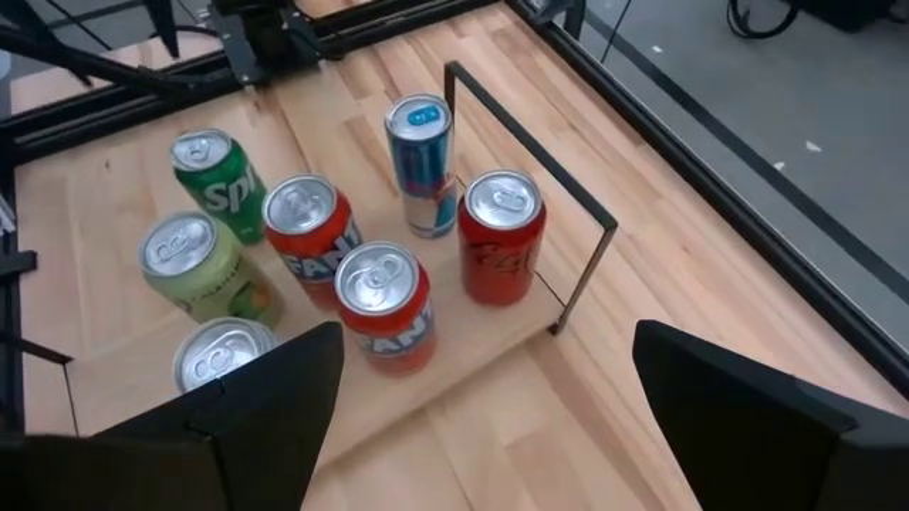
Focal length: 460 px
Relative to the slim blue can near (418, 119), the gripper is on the right.
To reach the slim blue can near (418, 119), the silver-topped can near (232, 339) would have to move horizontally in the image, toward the right.
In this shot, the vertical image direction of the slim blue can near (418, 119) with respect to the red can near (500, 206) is up.
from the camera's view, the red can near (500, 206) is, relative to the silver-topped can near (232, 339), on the right.
